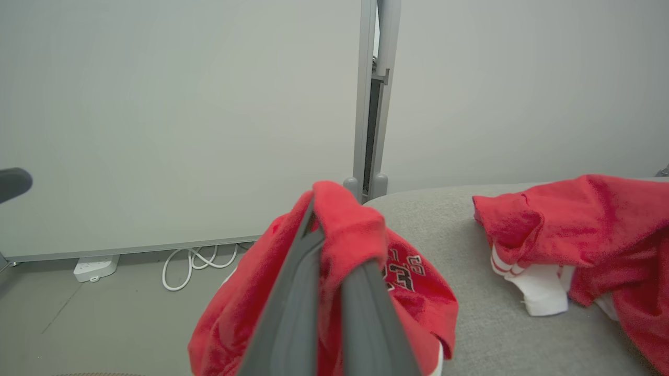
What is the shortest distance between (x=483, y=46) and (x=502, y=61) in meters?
0.06

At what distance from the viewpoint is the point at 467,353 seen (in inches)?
7.60

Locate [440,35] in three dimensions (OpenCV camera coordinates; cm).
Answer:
(22.7, -31.7, 52.7)

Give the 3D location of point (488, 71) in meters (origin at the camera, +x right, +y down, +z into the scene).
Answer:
(0.361, -0.267, 0.579)

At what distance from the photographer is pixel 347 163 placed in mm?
647

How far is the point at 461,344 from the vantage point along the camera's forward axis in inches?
7.82

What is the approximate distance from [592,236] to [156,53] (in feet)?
2.16

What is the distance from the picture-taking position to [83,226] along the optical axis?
2.010ft

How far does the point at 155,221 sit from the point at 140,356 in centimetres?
29.9

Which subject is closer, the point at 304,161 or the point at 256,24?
the point at 256,24

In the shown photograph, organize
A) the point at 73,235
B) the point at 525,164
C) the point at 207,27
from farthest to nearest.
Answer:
the point at 525,164, the point at 73,235, the point at 207,27

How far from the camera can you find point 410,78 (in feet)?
1.86

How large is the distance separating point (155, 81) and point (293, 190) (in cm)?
36.7

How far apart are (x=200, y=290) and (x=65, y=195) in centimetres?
38.4

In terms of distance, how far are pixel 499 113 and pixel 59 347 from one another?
1154mm

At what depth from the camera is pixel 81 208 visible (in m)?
0.59

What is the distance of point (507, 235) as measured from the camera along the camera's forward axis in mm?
208

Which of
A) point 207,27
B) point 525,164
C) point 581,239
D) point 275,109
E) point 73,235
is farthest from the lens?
point 525,164

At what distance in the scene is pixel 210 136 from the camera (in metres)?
0.56

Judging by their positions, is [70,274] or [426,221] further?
[70,274]

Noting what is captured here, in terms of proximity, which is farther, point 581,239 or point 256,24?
point 256,24

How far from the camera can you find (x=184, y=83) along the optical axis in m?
0.50

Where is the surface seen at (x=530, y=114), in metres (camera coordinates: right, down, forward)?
(0.522, -0.189, 0.654)
